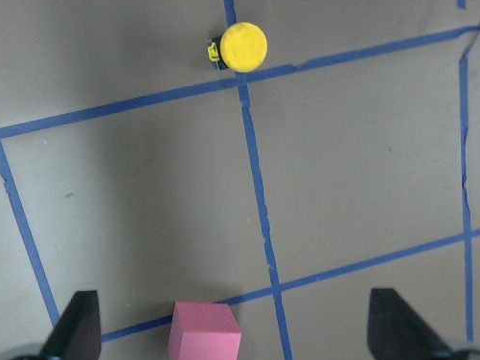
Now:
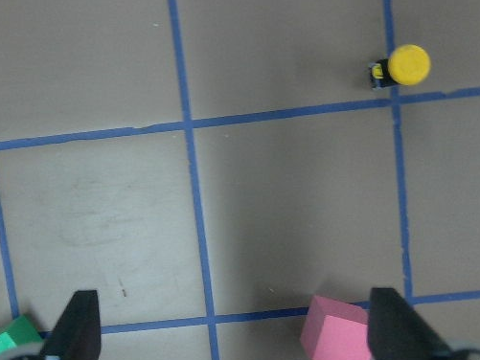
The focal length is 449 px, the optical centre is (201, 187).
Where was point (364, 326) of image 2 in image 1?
[227, 336]
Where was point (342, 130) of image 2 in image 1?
[185, 120]
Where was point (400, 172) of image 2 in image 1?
[253, 160]
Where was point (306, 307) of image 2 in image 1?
[168, 316]
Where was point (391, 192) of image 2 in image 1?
[246, 183]
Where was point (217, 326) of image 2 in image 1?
hidden
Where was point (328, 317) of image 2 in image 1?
[187, 336]
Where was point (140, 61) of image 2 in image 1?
out of view
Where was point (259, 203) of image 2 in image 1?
[99, 215]
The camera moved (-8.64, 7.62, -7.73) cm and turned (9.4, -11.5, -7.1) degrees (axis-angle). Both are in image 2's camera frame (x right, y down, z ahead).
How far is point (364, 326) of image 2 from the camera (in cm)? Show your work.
Same point in image 1: (227, 336)
Lens distortion: small
Corrected for the turn = (227, 336) rotated by (-9.4, 11.5, 7.1) degrees = (299, 438)
Parallax in y = 438 - 326 = 112 px
Pixels from centre = 438 - 187 = 251 px
Depth = (focal length * move down - pixels from centre * move ahead) / parallax = (449 * 7.62 - 251 * (-7.73)) / 112 = (3421.38 - (-1940.23)) / 112 = 5361.61 / 112 = 47.9 cm
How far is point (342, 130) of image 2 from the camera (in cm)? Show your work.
Same point in image 1: (185, 120)
Lens distortion: small
Corrected for the turn = (185, 120) rotated by (-9.4, 11.5, 7.1) degrees = (279, 198)
Parallax in y = 198 - 130 = 68 px
Pixels from centre = 198 - 187 = 11 px
Depth = (focal length * move down - pixels from centre * move ahead) / parallax = (449 * 7.62 - 11 * (-7.73)) / 68 = (3421.38 - (-85.03)) / 68 = 3506.41 / 68 = 51.6 cm
